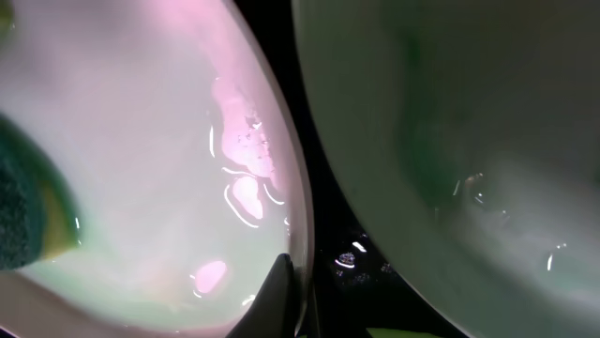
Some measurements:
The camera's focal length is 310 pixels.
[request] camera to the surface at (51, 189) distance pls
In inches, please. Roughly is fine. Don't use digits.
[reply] Five inches.
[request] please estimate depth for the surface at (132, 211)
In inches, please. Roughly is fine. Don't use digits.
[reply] Five inches.
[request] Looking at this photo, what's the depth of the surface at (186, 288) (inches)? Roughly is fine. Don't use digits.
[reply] Five inches.
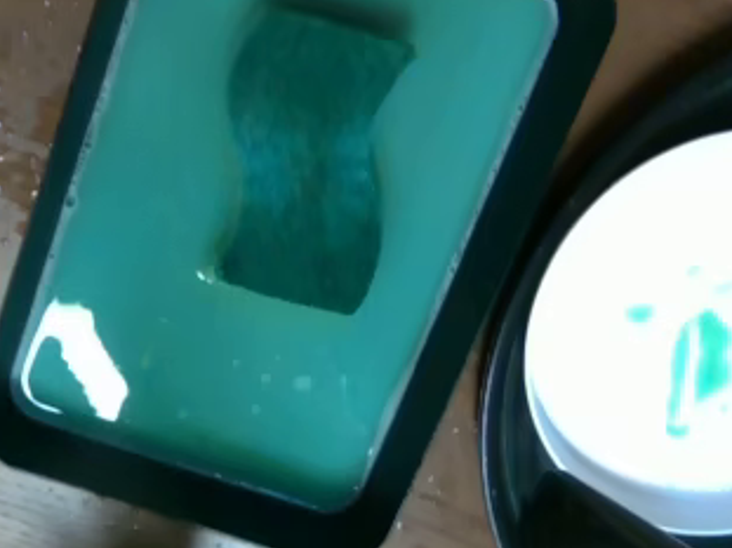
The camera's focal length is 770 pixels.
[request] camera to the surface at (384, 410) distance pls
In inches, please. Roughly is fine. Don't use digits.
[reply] Fourteen inches.
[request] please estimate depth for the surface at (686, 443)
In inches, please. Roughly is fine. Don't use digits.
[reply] Sixteen inches.
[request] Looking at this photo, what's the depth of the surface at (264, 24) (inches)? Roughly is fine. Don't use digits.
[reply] Twelve inches.
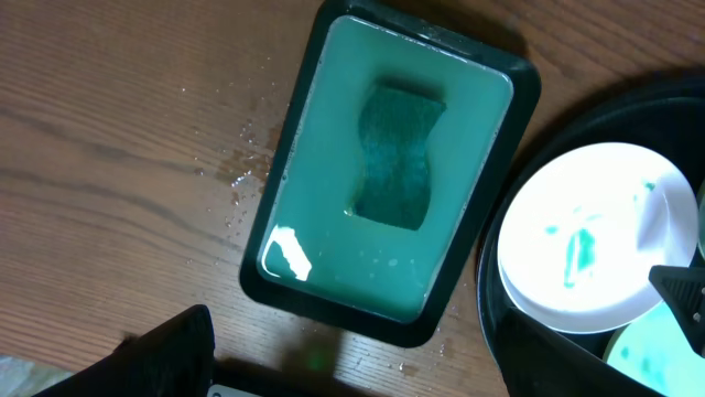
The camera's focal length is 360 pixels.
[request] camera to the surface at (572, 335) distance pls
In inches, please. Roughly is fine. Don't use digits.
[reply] Fourteen inches.
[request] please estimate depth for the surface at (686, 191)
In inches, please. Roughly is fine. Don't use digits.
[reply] Thirteen inches.
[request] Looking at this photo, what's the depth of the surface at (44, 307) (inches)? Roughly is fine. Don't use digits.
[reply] Fifteen inches.
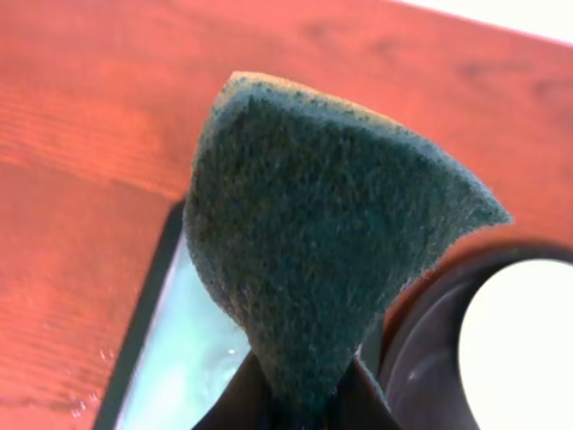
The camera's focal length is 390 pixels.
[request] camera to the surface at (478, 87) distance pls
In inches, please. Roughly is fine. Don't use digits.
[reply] Eighteen inches.
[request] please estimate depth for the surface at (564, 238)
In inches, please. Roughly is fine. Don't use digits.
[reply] Fifteen inches.
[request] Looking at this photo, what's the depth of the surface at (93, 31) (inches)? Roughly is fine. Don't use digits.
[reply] Seventeen inches.
